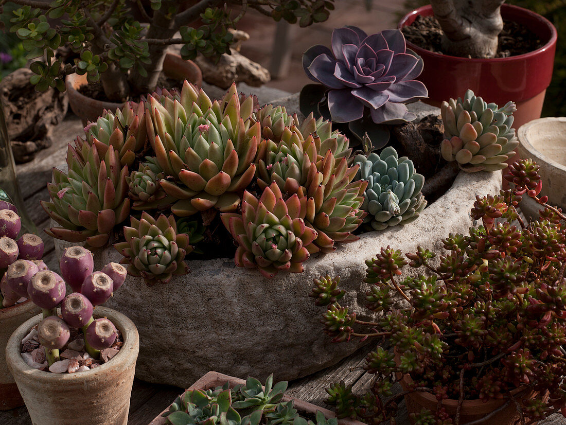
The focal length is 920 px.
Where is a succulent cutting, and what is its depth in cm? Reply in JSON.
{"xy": [477, 133], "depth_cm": 105.7}
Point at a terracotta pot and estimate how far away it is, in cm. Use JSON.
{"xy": [493, 71], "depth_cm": 121.9}
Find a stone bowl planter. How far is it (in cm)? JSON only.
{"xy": [269, 307], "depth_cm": 93.5}
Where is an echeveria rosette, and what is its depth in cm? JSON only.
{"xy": [204, 148], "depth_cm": 93.8}
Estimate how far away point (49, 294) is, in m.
0.806
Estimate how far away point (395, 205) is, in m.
0.976
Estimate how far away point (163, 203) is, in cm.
96.4
